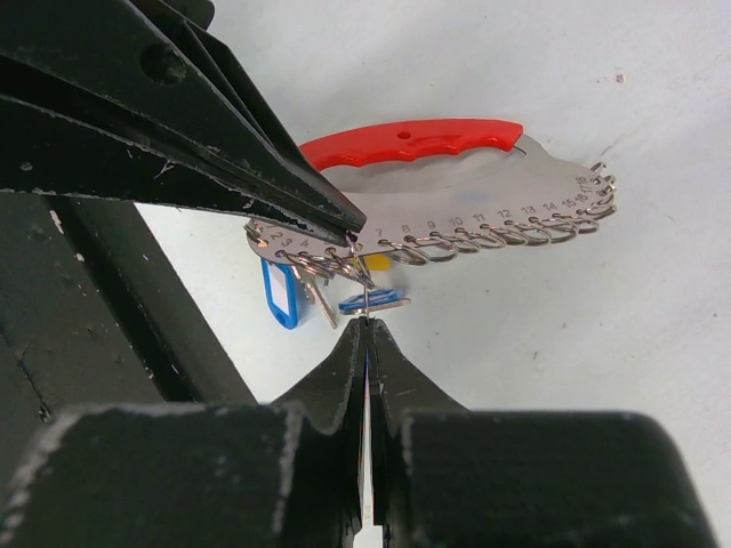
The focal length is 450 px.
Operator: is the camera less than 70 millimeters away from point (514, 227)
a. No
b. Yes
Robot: a
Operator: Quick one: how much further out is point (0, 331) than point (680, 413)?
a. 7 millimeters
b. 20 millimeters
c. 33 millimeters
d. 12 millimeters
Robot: c
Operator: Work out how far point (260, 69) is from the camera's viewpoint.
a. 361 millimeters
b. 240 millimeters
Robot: b
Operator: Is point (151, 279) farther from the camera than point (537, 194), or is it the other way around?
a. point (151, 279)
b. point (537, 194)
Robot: a
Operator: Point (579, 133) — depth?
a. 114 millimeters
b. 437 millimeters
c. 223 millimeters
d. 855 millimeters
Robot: c
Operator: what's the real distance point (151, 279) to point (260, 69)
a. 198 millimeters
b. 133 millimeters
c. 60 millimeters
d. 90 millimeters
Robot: b
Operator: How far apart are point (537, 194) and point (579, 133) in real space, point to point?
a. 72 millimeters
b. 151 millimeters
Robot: a
